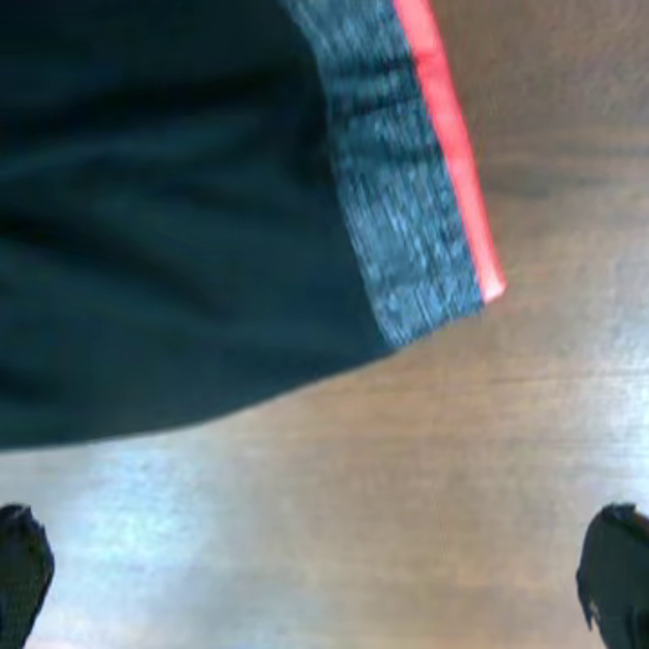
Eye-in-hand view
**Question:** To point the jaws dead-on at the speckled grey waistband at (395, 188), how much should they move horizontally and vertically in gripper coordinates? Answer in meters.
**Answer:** 0.027 m right and 0.031 m up

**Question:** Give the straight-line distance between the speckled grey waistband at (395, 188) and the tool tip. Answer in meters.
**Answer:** 0.129 m

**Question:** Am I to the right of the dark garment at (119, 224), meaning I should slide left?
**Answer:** yep

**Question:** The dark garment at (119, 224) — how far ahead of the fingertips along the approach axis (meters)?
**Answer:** 0.170 m

